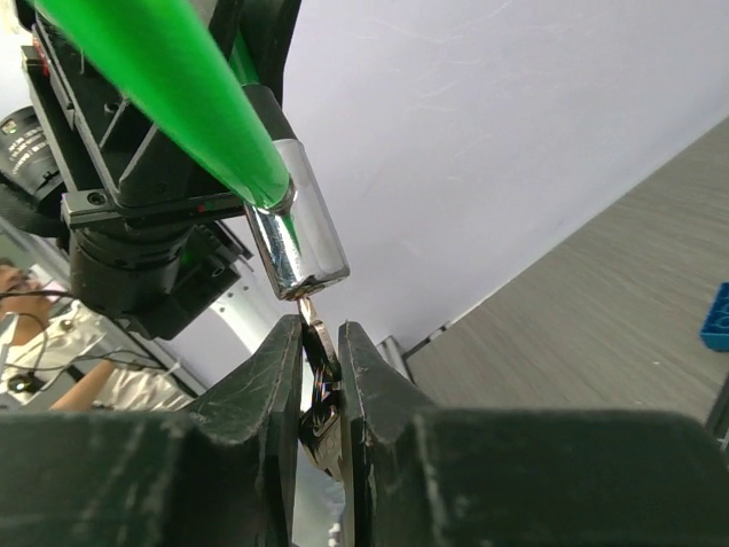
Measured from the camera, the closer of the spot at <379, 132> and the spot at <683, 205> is the spot at <683, 205>.
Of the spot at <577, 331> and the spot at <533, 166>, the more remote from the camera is the spot at <533, 166>.
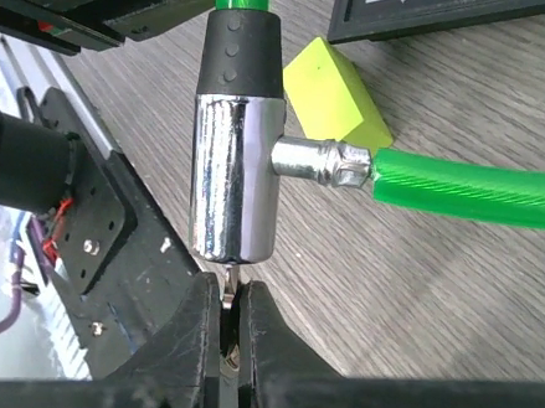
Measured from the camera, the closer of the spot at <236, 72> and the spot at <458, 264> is the spot at <236, 72>.
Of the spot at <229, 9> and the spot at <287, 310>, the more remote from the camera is the spot at <287, 310>.
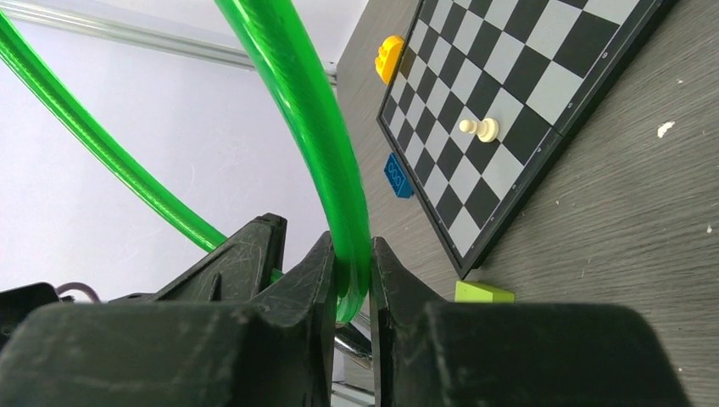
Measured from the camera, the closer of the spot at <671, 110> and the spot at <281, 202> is the spot at <671, 110>.
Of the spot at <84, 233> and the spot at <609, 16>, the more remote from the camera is the spot at <84, 233>.
